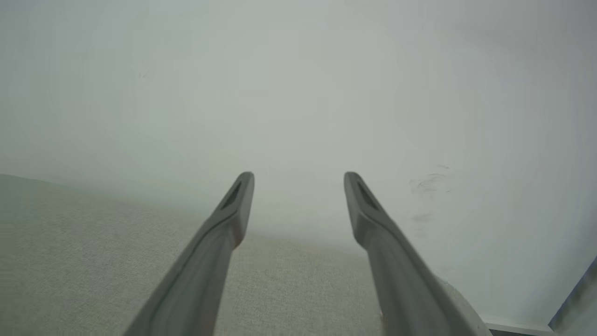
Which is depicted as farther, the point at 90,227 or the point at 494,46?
the point at 494,46

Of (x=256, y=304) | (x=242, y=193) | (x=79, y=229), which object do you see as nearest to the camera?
(x=242, y=193)

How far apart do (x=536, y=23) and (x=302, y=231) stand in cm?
71.2

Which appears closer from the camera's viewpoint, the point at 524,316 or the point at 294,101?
the point at 294,101

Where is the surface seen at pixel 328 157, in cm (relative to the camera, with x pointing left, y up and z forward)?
(-8.0, 1.9, 56.9)

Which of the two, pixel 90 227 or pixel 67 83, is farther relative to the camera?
pixel 67 83

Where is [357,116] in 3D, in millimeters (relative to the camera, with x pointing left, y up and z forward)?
(-143, 113, 537)

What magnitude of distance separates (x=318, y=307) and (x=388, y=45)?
1.705ft

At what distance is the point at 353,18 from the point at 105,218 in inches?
24.93

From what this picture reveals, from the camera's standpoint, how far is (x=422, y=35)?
18.91 inches

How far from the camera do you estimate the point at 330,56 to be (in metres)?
0.510

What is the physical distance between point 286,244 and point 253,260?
0.080 metres

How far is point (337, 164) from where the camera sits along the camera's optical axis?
1.874 ft

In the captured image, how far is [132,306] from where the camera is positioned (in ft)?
0.835

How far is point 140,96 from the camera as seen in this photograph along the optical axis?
579 mm

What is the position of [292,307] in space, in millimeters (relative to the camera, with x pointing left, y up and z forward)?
(6, -186, 293)

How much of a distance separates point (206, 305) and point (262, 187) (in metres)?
0.550

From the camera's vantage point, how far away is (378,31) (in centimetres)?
48.8

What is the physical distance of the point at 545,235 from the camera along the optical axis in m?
0.559

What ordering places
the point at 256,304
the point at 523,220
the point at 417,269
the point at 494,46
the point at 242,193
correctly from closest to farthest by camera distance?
the point at 417,269 < the point at 242,193 < the point at 256,304 < the point at 494,46 < the point at 523,220

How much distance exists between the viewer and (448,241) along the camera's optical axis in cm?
59.2

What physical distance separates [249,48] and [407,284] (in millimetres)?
571

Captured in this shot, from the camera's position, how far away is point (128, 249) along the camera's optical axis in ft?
1.099
